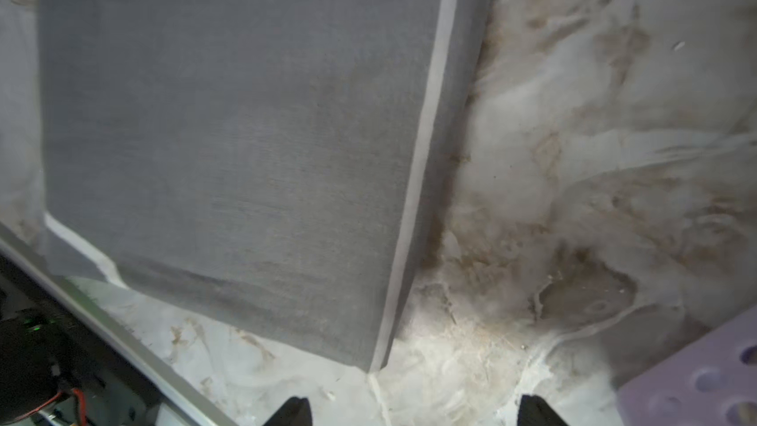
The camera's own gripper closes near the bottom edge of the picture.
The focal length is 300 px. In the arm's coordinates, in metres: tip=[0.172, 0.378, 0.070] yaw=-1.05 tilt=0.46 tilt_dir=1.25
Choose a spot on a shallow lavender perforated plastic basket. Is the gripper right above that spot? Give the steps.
Shallow lavender perforated plastic basket: pixel (734, 416)
Going straight down, the gripper lands at: (451, 343)
Offset right in the image ≈ 0.089 m
Offset up in the image ≈ 0.005 m (measured in the arm's xy plane; from this camera angle, the point appears below the landing spot)
Image right, in the arm's axes = (cos(yaw), sin(yaw)) = (cos(-1.05), sin(-1.05)) = (0.498, -0.867)
Image up, in the arm's axes = (-sin(yaw), cos(yaw)) = (0.867, 0.498)
Move = offset right × image right + offset up × image up = 0.089 × (0.498, -0.867) + 0.005 × (0.867, 0.498) = (0.049, -0.075) m
Goal = tip + move = (0.172, 0.378) + (0.049, -0.075) = (0.221, 0.303) m
Length of the move = √(0.049² + (-0.075)²) = 0.090 m
Lined up (within 0.02 m)? 0.090 ≥ 0.02, so no
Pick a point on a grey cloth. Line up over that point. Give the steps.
Grey cloth: pixel (232, 98)
Going straight down, the gripper lands at: (451, 343)
Offset right in the image ≈ -0.079 m
Offset up in the image ≈ 0.099 m
Image right, in the arm's axes = (cos(yaw), sin(yaw)) = (cos(-1.05), sin(-1.05)) = (0.498, -0.867)
Image up, in the arm's axes = (-sin(yaw), cos(yaw)) = (0.867, 0.498)
Move = offset right × image right + offset up × image up = -0.079 × (0.498, -0.867) + 0.099 × (0.867, 0.498) = (0.046, 0.118) m
Goal = tip + move = (0.172, 0.378) + (0.046, 0.118) = (0.218, 0.496) m
Length of the move = √(0.046² + 0.118²) = 0.127 m
Lined up to begin with (within 0.02 m)? 0.127 ≥ 0.02, so no
